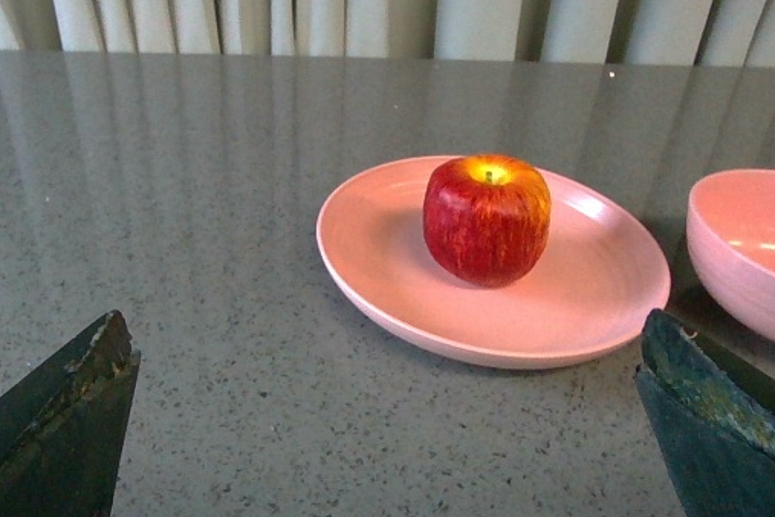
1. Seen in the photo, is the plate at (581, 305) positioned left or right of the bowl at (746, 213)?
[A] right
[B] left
B
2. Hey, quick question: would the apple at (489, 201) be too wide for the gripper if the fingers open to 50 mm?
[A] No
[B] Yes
B
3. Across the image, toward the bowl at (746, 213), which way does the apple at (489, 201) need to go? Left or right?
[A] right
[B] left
A
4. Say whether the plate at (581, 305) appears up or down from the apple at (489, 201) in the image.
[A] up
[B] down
B
